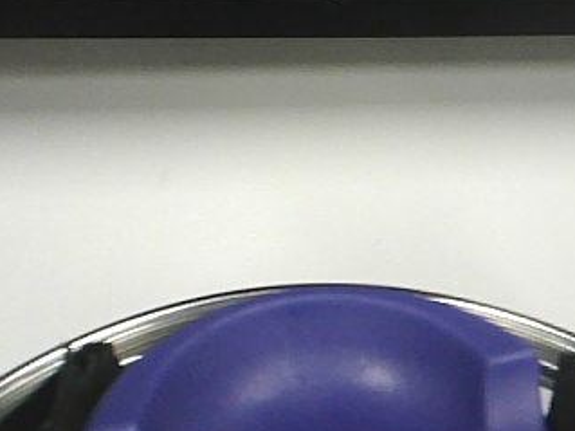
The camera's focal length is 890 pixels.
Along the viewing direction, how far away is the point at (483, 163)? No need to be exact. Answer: 43 centimetres
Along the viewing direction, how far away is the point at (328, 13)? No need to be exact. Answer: 33 centimetres
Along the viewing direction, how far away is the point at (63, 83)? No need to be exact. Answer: 39 centimetres
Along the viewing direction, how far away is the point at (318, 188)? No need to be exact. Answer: 42 centimetres
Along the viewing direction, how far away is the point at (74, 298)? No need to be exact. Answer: 42 centimetres
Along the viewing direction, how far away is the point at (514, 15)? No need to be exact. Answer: 34 centimetres
